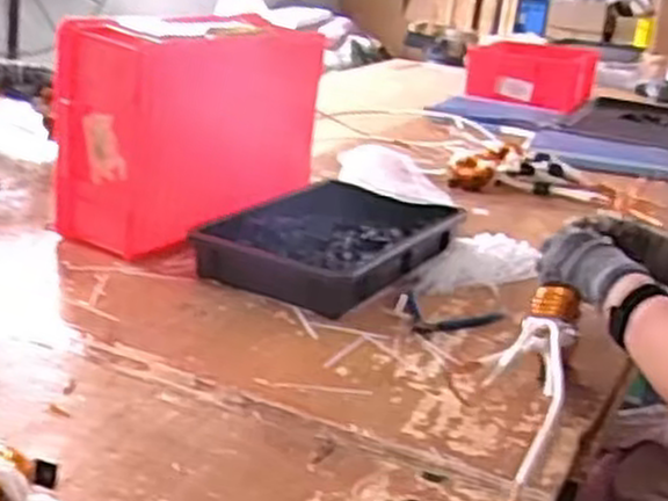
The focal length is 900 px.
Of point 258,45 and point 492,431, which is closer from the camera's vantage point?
point 492,431

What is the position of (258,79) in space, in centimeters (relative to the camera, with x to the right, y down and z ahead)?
(-10.5, -23.7, 124.9)

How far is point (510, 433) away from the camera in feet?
2.778

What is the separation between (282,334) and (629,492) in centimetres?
46.2

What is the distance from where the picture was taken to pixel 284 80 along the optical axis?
1290mm

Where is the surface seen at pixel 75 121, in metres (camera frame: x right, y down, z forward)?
(-0.325, -0.163, 1.136)

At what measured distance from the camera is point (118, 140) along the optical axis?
3.664 ft

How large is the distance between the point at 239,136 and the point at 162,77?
18.1cm

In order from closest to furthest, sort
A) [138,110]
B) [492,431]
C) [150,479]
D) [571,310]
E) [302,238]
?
1. [150,479]
2. [492,431]
3. [571,310]
4. [138,110]
5. [302,238]

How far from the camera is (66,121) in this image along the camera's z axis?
1142 millimetres

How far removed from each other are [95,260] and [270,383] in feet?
1.233

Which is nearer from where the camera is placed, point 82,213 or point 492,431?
point 492,431

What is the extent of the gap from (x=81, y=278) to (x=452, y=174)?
0.739m

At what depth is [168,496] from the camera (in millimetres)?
709

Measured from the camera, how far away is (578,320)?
0.982 m

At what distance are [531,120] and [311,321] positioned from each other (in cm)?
121.8

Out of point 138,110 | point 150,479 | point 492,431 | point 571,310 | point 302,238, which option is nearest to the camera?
point 150,479

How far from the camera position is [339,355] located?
3.142 ft

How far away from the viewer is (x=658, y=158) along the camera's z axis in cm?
190.7

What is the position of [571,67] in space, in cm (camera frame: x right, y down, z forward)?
(61.9, -47.7, 236.5)

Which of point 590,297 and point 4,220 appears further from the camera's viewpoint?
point 4,220

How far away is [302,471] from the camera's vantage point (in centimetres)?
75.1

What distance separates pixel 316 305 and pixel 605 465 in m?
0.424
